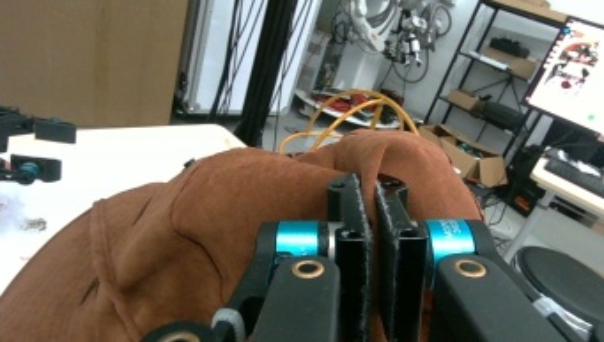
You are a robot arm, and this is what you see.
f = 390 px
* **point (429,34) vs point (495,287) farther:** point (429,34)
* **point (344,256) vs point (583,6) farther:** point (583,6)
* **point (459,266) vs point (268,43) farther:** point (268,43)
* **distance from camera to point (39,174):** 38.5 cm
* **range point (459,266) to point (495,287):** 0.8 cm
